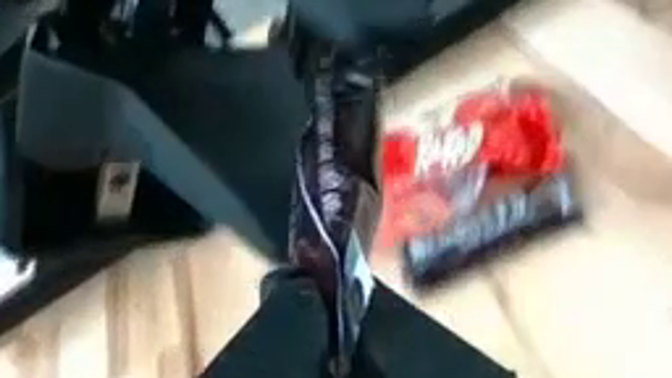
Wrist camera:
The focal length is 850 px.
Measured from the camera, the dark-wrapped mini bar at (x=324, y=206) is 10.6 cm away.
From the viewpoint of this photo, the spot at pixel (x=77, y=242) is 21.2 cm away.
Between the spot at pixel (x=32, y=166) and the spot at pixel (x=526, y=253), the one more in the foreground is the spot at pixel (x=32, y=166).
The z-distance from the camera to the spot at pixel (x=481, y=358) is 8.3 cm.
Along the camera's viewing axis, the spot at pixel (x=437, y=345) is 8.4 cm out.
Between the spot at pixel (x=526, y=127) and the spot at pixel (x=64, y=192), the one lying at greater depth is the spot at pixel (x=526, y=127).
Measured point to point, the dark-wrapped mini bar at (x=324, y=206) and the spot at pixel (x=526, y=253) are 24.6 cm apart.
